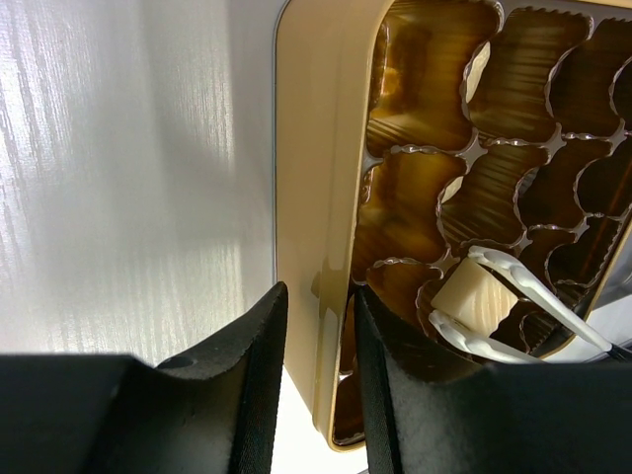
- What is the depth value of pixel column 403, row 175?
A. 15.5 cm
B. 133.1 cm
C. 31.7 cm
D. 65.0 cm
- A
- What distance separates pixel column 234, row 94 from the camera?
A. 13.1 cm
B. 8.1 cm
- A
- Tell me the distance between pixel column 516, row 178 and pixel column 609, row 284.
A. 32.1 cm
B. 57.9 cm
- A
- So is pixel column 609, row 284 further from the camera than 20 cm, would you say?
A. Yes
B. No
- A
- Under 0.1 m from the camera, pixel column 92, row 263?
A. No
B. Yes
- A
